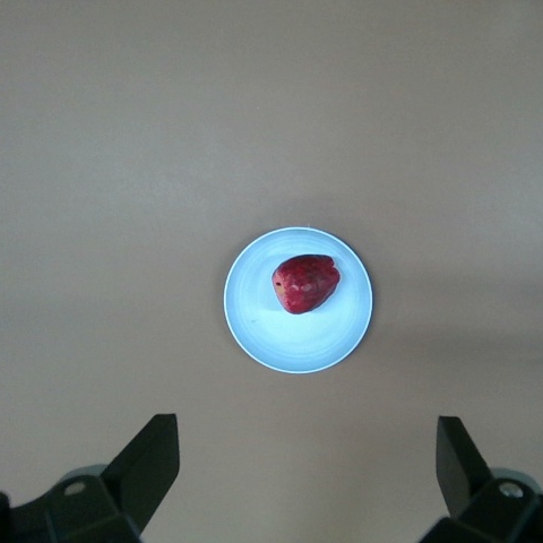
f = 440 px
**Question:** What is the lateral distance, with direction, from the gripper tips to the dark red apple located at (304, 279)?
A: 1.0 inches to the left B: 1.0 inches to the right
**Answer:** A

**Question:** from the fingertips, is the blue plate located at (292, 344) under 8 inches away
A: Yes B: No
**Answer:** B

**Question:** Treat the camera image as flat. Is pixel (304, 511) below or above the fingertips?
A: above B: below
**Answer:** B

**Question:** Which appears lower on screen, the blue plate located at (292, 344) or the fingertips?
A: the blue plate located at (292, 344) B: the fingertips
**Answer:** B

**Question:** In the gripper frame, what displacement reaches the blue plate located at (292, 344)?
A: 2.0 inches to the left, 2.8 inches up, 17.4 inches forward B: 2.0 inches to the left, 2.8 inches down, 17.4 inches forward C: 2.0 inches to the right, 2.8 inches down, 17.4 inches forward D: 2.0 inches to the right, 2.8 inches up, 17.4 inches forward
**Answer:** B

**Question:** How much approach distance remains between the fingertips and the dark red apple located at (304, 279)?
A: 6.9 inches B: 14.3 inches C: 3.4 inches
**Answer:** B

